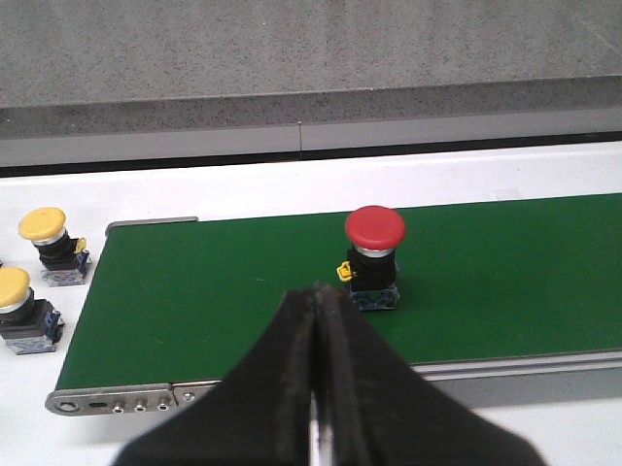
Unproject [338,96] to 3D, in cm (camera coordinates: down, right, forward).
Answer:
(-12.6, 3.0, 52.3)

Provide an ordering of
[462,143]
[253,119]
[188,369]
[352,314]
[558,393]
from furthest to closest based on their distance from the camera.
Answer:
1. [462,143]
2. [253,119]
3. [558,393]
4. [188,369]
5. [352,314]

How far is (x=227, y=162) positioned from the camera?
59.9 cm

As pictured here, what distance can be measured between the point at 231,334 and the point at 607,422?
0.280 metres

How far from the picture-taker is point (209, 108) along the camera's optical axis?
1.721ft

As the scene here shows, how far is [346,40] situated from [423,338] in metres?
0.417

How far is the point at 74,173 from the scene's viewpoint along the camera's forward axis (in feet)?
1.944

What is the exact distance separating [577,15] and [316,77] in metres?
0.388

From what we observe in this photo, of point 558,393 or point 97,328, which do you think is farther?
point 558,393

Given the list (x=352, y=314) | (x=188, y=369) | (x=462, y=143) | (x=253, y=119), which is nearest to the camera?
(x=352, y=314)

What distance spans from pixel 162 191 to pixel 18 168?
18.7 centimetres

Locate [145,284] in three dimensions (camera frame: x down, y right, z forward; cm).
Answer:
(5.7, -12.8, 36.9)

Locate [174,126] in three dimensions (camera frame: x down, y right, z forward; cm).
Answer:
(-9.6, -15.6, 54.1)

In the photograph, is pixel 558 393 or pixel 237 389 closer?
pixel 237 389

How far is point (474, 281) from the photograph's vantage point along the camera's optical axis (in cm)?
36.2

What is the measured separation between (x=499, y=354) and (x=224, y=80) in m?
0.398

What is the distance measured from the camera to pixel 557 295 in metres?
0.350

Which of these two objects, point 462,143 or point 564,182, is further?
point 462,143

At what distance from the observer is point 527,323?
33.3 cm

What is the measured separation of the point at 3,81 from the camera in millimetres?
550

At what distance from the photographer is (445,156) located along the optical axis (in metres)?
0.582

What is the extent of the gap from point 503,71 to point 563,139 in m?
0.133

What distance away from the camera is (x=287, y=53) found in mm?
586
